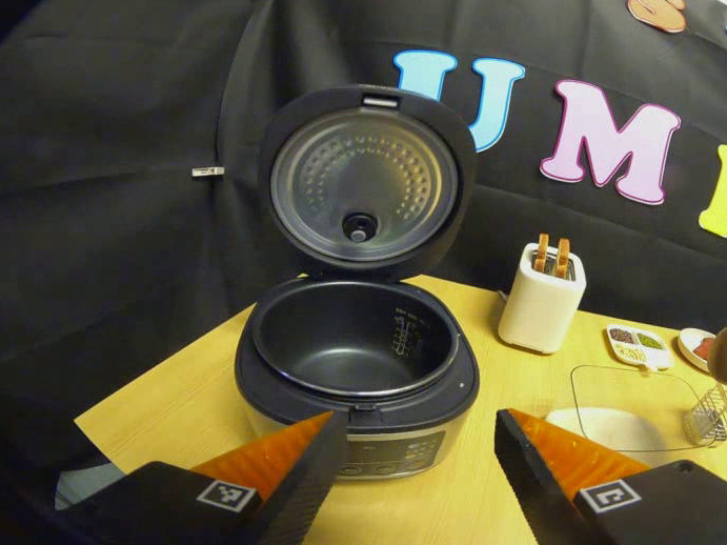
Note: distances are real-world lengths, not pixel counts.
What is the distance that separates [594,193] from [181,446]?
0.966 m

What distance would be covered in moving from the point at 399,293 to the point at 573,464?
1.091ft

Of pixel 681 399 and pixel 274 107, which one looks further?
pixel 274 107

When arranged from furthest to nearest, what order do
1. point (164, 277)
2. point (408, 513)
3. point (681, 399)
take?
point (164, 277) → point (681, 399) → point (408, 513)

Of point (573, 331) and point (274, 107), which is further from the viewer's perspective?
point (274, 107)

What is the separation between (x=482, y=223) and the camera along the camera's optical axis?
778mm

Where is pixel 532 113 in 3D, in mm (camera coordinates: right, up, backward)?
(389, 439, -646)

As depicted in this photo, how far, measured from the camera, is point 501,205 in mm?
749

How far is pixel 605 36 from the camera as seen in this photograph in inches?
18.34

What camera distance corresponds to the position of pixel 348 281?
16.30 inches

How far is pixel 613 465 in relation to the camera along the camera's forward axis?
0.069 metres

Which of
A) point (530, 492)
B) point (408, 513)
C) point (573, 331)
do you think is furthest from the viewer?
point (573, 331)

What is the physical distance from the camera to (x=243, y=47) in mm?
753

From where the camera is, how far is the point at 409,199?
1.219ft

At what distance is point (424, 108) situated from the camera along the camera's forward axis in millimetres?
274

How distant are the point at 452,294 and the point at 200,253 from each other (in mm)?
740

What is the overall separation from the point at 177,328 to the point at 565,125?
4.081 feet

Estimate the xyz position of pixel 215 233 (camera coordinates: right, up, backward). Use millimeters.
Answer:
(-466, 133, -969)

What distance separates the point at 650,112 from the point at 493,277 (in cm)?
66.3

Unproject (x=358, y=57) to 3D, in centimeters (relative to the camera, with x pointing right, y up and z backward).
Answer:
(-4.5, 65.9, -74.1)

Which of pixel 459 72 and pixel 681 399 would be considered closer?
pixel 681 399

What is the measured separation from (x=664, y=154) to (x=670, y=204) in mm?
152

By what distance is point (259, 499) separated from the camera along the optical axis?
7.4 cm
